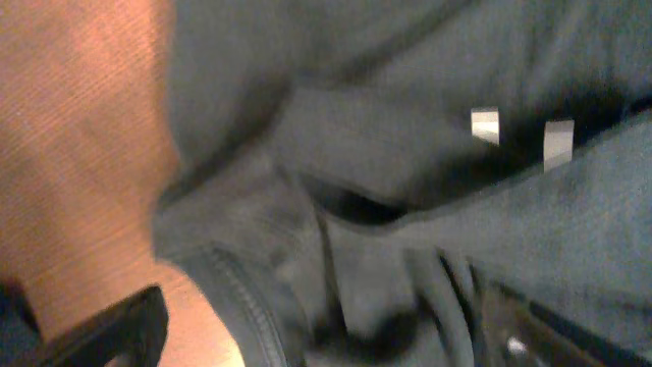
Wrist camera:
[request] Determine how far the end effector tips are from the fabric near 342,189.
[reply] 7.7 cm
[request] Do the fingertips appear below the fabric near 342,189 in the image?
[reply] yes
